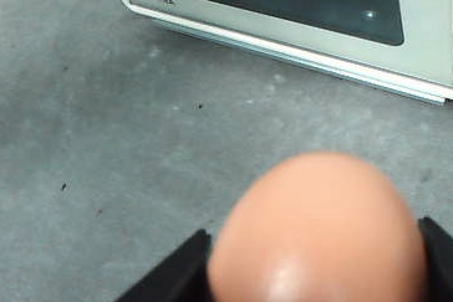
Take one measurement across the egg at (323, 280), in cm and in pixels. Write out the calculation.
True size ≈ 3.8 cm
Opposite edges: (208, 280), (426, 280)
Size in the image = 426 - 208 = 218 px
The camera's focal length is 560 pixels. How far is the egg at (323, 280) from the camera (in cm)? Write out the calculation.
Distance from the camera = focal length · true size / size in the image = 560 · 3.8 / 218 = 9.8 cm
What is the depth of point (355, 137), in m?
0.418
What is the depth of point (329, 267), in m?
0.091
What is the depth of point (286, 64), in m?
0.467
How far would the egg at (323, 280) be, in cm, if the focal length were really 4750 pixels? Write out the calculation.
Distance from the camera = focal length · true size / size in the image = 4750 · 3.8 / 218 = 82.8 cm
